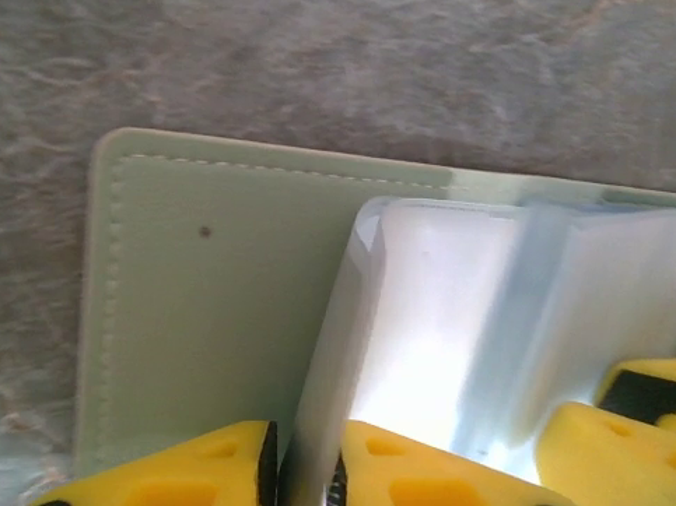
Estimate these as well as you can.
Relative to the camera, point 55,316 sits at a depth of 8 centimeters.
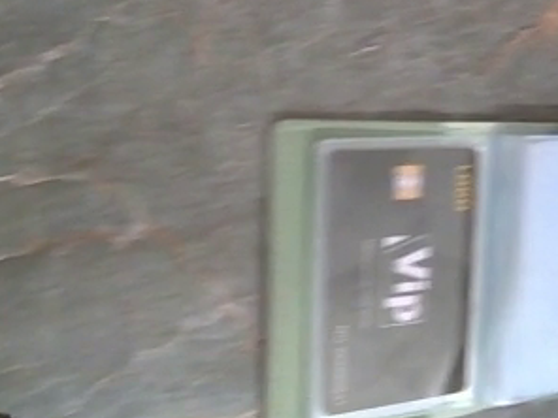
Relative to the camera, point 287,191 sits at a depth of 23 centimeters.
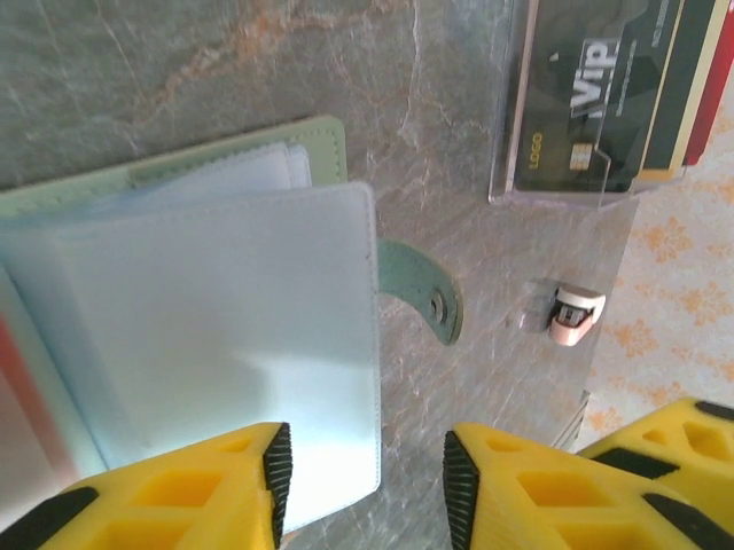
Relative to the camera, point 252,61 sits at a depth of 10 centimeters.
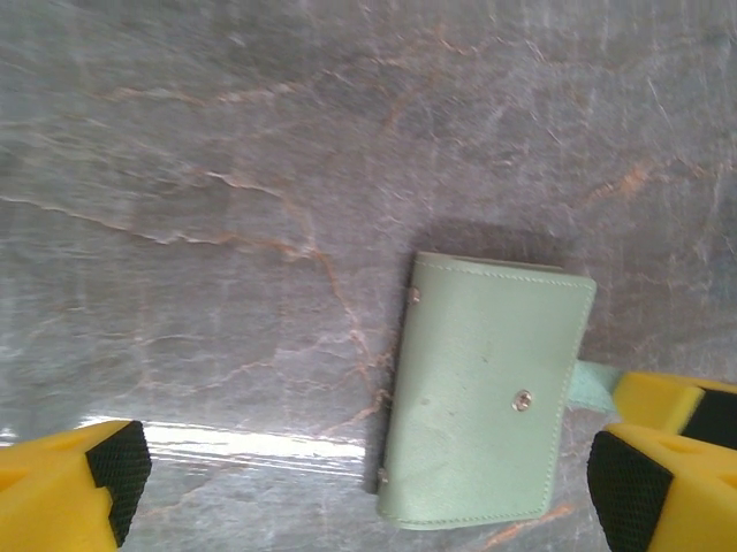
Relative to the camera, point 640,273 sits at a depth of 22 centimeters.
